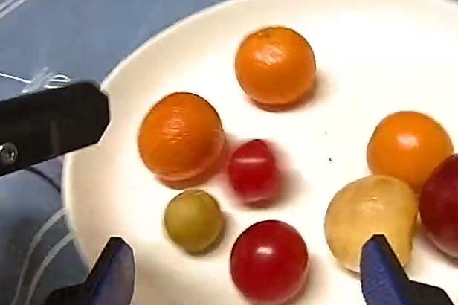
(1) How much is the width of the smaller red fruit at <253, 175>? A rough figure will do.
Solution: Just about 2 cm.
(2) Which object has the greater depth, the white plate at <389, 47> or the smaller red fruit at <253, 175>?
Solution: The white plate is more distant.
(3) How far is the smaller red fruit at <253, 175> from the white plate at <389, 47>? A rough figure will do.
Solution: Estimated: 14 cm.
